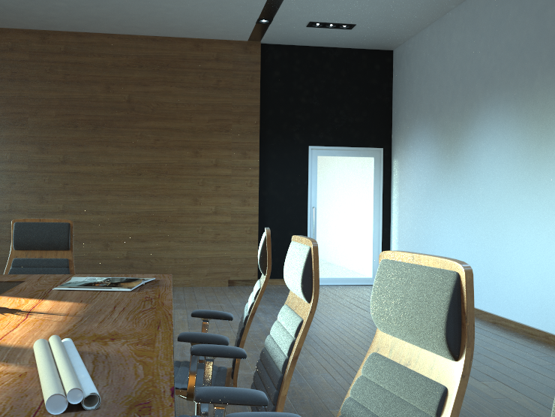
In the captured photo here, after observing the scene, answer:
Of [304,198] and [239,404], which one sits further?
[304,198]

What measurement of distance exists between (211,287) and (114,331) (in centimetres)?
772

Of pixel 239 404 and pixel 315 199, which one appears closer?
pixel 239 404

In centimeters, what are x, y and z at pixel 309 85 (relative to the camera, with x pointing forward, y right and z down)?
(1033, 49, -191)

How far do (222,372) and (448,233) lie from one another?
565 centimetres

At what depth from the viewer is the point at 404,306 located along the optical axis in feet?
4.98

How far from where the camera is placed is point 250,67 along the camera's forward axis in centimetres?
1008

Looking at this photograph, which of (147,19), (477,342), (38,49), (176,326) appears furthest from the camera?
(38,49)

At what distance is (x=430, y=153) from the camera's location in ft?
29.4

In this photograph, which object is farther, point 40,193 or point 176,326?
point 40,193

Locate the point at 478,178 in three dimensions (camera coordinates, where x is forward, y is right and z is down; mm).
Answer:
(7555, 2289, -341)

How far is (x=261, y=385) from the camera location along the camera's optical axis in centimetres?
234

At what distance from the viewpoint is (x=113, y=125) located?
384 inches

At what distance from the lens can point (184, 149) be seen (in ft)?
32.6

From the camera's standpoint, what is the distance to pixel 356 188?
10484 mm

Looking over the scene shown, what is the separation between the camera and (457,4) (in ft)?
26.6

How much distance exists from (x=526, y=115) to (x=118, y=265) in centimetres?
603

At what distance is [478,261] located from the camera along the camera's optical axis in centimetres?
755

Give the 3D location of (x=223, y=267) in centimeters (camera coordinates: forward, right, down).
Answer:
(1003, -81, 90)

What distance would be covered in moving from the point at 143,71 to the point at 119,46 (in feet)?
1.61

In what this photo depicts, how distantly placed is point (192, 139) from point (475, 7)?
4.41 metres

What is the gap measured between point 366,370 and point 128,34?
29.4 feet

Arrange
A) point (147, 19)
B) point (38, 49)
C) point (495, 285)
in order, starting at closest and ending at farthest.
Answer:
point (495, 285)
point (147, 19)
point (38, 49)
